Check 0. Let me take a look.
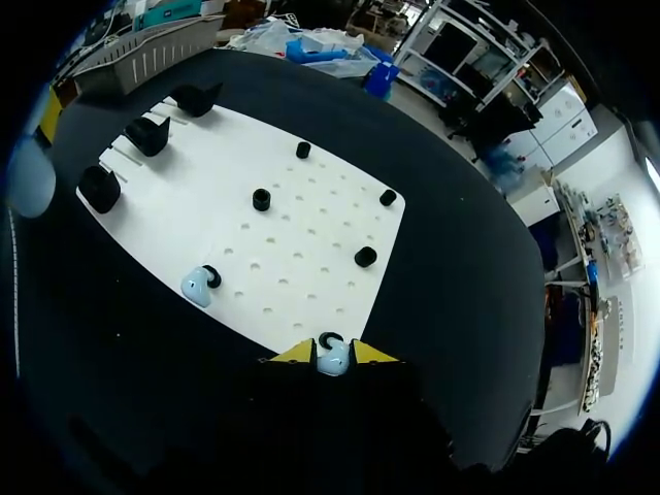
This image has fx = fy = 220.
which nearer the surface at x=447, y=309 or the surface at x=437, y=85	The surface at x=447, y=309.
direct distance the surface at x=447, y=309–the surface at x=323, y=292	5 in.
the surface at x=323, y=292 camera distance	5 in.
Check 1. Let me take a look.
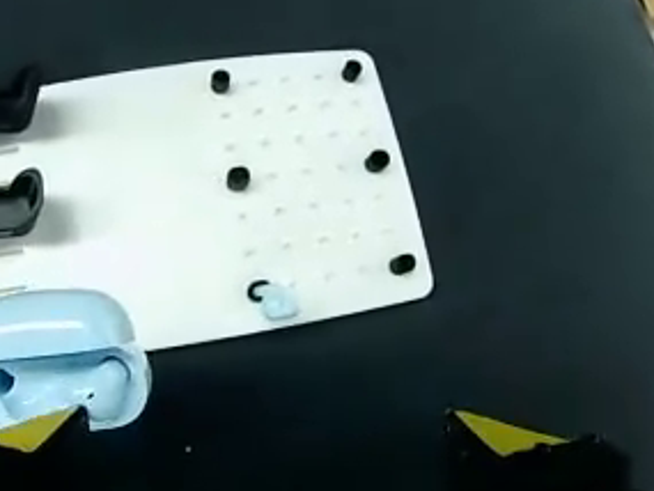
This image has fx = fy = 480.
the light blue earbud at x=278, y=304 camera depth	9 in.
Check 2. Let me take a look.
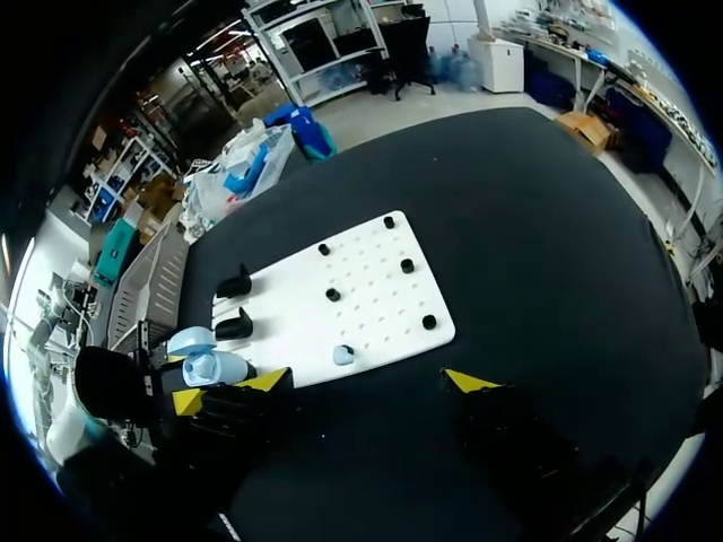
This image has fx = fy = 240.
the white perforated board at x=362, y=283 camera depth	10 in.
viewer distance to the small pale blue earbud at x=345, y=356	7 in.
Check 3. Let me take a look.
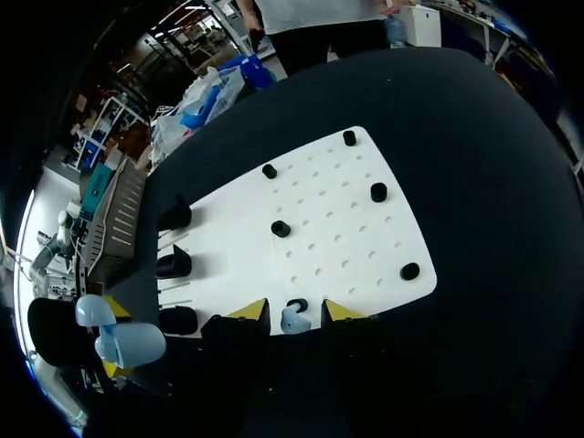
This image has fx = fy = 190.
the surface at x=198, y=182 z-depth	10 in.
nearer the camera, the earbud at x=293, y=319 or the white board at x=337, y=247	The earbud.
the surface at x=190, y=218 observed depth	8 in.
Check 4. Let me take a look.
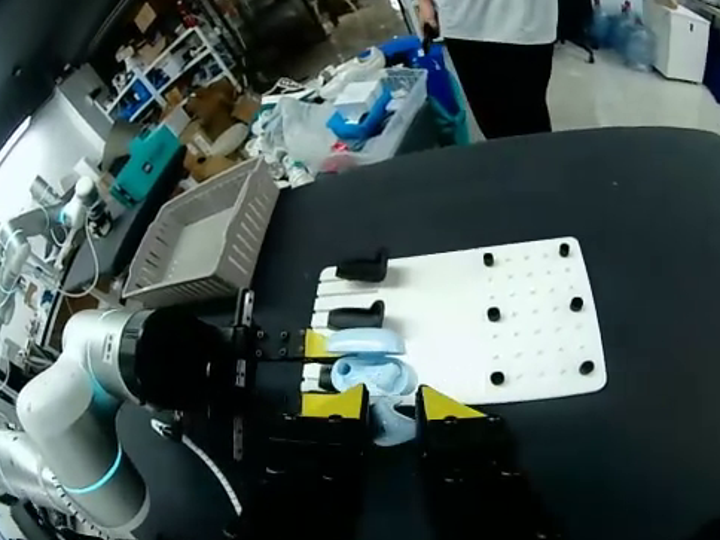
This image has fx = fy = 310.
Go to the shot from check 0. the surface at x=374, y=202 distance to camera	7 in.
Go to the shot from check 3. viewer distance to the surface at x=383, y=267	5 in.
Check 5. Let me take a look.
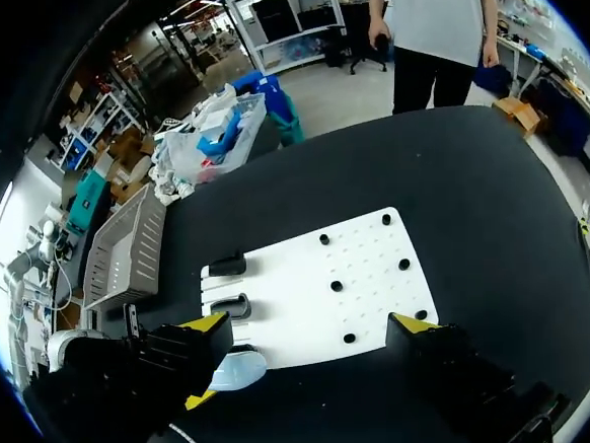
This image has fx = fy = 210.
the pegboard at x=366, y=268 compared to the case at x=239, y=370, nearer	The case.
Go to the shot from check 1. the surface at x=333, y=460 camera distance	10 in.
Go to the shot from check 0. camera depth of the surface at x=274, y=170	6 in.
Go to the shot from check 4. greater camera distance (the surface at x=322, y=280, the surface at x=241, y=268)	The surface at x=241, y=268.
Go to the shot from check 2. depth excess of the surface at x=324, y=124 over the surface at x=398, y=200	71 in.
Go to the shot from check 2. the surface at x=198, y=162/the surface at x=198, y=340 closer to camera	The surface at x=198, y=340.
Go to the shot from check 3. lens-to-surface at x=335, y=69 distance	9 in.
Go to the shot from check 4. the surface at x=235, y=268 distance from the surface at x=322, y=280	6 in.
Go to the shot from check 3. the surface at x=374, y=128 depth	7 in.
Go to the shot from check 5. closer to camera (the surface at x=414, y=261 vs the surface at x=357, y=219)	The surface at x=414, y=261.
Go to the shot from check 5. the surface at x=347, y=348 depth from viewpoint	8 in.
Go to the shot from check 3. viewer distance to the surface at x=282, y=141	8 in.
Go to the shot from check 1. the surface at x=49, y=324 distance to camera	4 in.
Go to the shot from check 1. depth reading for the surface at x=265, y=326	10 in.
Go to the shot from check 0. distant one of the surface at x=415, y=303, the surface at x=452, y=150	The surface at x=452, y=150.
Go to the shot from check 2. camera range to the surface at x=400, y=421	7 in.
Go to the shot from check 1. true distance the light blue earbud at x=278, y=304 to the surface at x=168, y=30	7 in.
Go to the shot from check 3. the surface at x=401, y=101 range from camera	7 in.
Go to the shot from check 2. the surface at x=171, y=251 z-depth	15 in.
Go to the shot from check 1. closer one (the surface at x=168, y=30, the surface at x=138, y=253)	The surface at x=138, y=253.
